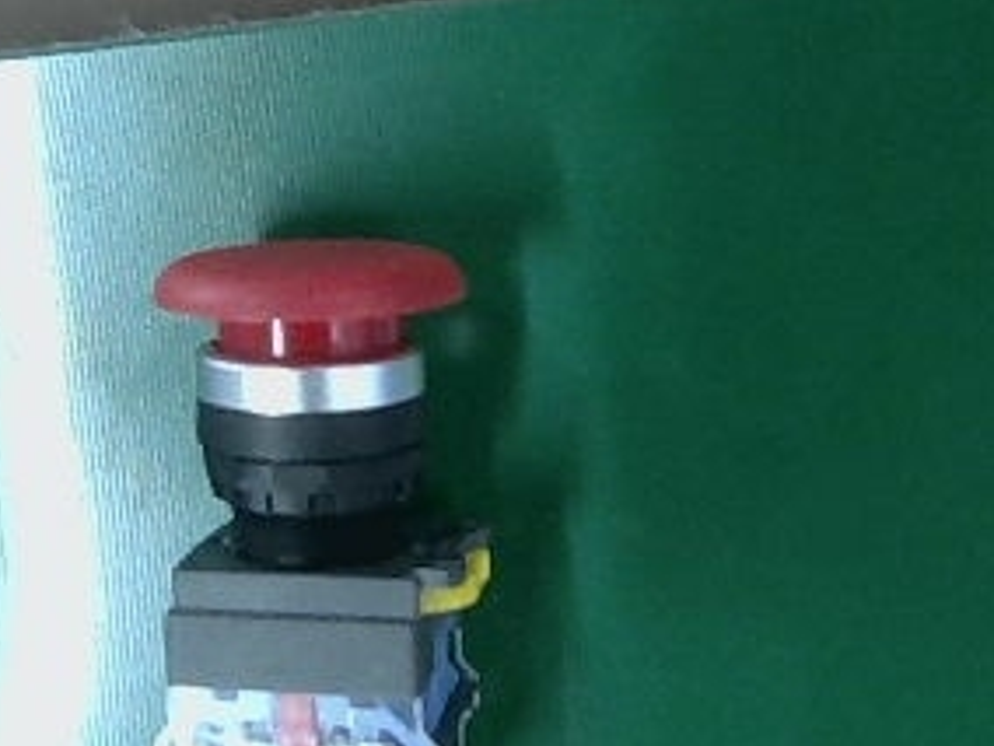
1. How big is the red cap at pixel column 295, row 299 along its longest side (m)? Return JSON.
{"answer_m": 0.04}
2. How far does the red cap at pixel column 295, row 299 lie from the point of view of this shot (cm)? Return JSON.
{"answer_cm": 20}
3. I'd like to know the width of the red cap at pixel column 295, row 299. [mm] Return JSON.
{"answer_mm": 16}
